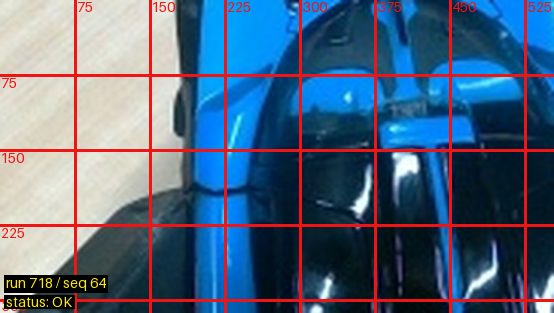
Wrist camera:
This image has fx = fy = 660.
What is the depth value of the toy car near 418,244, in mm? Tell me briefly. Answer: The depth is 77 millimeters.
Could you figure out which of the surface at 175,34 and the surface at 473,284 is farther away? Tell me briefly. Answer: My answer is the surface at 175,34.
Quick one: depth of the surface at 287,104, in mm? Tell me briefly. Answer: It's roughly 89 millimeters from the lens.
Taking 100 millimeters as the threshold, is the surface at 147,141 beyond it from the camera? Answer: yep
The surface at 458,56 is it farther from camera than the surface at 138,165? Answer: nope
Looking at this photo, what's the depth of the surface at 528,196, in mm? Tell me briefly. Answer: I'd say 79 millimeters.
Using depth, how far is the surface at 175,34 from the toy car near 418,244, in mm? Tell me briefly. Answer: Roughly 149 millimeters.
